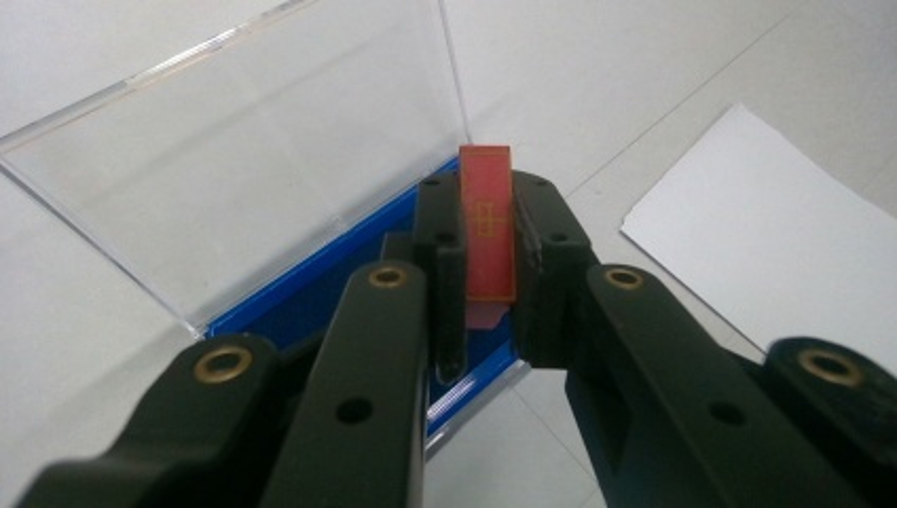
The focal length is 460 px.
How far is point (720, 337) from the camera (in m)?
0.19
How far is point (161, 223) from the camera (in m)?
0.20
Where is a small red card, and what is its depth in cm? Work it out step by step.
Position in the image: (487, 227)
Edge pixels: (484, 146), (492, 326)
Span in the image = √((492 − 484)² + (326 − 146)²) = 180 px
Actual span ≈ 4.3 cm
Distance = focal length × actual span ÷ span in the image = 460 × 4.3 ÷ 180 = 11.0 cm
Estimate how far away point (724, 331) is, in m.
0.19
